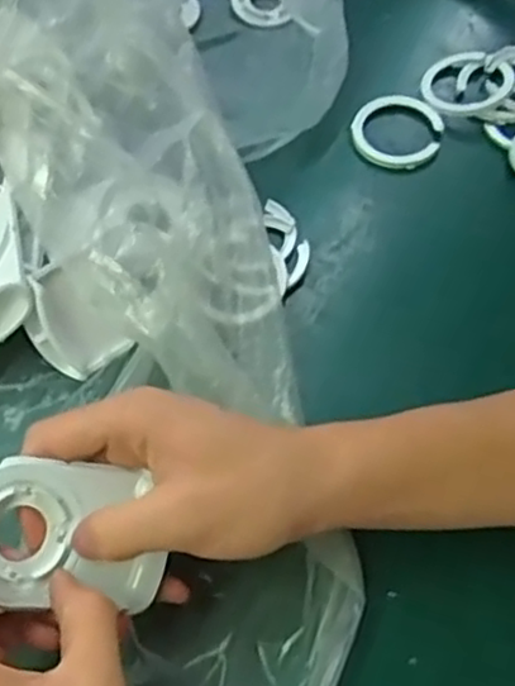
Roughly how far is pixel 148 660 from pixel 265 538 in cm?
8.1

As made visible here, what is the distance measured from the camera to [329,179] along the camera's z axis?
48.4 centimetres

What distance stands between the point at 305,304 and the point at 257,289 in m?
0.026

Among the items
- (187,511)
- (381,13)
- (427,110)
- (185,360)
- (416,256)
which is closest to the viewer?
(187,511)

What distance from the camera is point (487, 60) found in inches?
20.45

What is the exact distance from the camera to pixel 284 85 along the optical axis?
51.1 cm

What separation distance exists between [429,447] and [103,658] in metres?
0.143

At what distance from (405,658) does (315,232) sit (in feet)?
0.738

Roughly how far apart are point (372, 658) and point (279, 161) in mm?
274

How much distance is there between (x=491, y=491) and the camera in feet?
1.095

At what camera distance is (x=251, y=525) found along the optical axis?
1.015 feet

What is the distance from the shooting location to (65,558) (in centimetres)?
31.5

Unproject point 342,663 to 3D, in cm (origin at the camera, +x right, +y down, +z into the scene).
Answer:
(3.2, 12.4, 32.4)

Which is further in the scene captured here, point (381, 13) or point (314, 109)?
point (381, 13)

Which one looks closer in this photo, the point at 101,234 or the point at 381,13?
the point at 101,234

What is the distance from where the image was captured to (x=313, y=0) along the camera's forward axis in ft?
1.584

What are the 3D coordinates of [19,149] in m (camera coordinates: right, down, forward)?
(-0.116, -0.094, 0.402)

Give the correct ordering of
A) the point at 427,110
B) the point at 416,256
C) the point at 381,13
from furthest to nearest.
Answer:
1. the point at 381,13
2. the point at 427,110
3. the point at 416,256

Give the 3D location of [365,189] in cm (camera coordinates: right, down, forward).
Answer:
(5.9, -8.6, 48.0)

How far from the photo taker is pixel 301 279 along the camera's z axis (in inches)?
17.39

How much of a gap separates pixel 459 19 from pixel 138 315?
1.045 feet

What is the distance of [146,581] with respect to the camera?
33.1cm

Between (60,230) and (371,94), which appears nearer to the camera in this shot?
(60,230)
